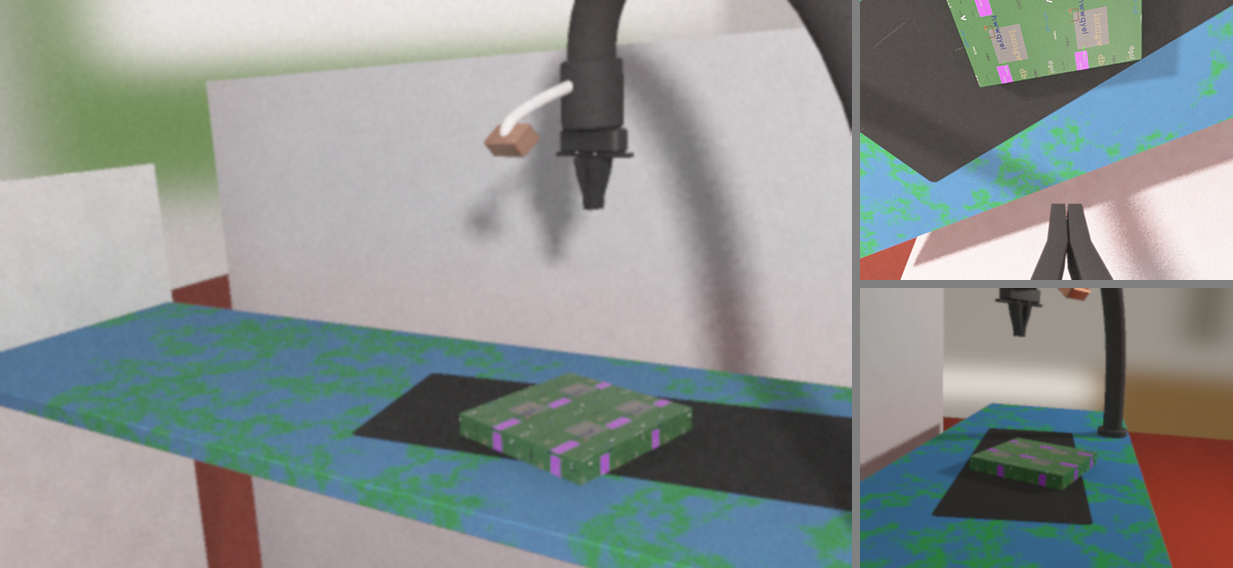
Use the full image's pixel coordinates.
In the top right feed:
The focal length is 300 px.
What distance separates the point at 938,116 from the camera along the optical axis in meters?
0.435

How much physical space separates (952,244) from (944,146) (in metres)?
0.538

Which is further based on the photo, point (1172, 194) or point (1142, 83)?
point (1172, 194)

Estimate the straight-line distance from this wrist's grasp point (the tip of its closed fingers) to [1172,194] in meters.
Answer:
0.571

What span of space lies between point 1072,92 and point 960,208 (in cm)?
32.8

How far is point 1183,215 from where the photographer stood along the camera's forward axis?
23.30 inches

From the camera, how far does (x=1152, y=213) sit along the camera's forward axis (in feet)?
2.065

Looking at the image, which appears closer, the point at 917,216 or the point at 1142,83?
the point at 1142,83

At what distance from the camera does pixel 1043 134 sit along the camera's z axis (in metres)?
0.455

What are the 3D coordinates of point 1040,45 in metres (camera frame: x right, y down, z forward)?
(-0.007, -0.107, 0.335)

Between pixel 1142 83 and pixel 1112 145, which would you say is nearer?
pixel 1142 83

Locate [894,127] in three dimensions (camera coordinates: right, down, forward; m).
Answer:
(-0.229, -0.020, 0.448)

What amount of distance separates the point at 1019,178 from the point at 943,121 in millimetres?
160

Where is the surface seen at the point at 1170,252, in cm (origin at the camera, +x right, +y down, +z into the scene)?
(23.2, 21.0, 55.5)

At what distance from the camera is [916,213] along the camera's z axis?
1.920 feet

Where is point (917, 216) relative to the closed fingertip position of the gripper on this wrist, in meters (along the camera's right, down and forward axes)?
(-0.264, 0.115, 0.456)

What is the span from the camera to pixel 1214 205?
1.885 feet

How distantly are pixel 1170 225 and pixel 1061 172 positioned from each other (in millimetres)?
262

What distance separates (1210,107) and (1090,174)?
0.420 metres

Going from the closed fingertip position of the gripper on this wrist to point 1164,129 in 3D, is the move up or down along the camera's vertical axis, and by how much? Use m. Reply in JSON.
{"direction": "up", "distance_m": 0.052}

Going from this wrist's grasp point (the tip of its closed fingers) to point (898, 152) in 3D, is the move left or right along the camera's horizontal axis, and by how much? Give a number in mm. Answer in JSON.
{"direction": "left", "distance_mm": 247}

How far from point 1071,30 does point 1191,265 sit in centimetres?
45.4

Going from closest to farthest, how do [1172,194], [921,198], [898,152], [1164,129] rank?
[1164,129] < [898,152] < [921,198] < [1172,194]

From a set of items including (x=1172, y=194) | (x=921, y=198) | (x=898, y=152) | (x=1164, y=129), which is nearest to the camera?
(x=1164, y=129)

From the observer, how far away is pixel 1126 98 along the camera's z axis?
41.3cm

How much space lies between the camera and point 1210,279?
0.493 m

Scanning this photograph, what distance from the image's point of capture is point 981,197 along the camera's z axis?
0.550 m
